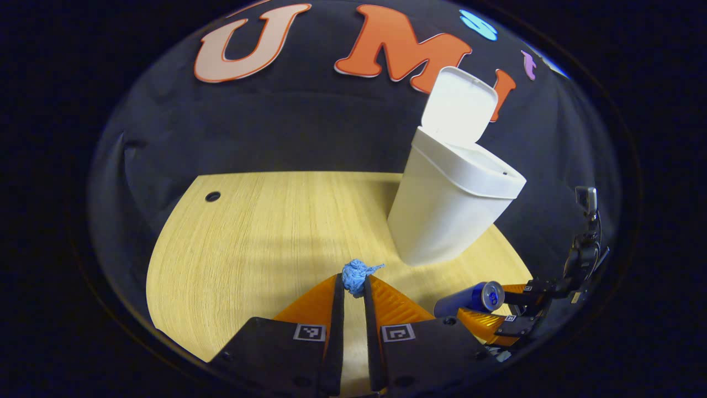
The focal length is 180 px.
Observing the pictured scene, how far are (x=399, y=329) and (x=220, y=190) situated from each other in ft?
2.041

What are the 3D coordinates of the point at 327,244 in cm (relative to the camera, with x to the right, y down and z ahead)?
(-6.0, 10.9, 38.5)

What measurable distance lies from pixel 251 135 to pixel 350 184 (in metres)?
0.372

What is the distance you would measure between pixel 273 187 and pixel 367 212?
306 millimetres

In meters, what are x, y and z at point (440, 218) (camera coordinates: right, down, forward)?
(0.128, 0.028, 0.239)

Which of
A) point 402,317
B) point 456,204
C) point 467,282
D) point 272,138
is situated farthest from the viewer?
point 272,138

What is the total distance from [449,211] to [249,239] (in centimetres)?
41.0

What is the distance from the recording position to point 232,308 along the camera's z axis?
212mm

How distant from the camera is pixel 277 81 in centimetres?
32.9

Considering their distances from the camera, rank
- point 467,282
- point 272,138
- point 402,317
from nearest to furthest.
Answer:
point 402,317 < point 467,282 < point 272,138

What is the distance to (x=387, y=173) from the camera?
2.222 ft

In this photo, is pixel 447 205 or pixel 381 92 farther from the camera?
pixel 381 92

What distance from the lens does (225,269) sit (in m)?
0.276

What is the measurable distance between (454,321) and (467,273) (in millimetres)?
372

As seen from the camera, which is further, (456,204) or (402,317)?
(456,204)

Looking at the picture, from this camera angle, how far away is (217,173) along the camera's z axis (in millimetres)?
506

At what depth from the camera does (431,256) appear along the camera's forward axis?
317mm

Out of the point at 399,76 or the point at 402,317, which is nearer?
the point at 402,317

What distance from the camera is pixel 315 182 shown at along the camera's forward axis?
1.856ft

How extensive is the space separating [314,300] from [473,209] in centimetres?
23.9

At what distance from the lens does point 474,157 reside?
330 millimetres

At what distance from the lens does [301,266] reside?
325 mm

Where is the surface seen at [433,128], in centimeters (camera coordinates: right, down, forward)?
(17.6, -18.2, 33.3)
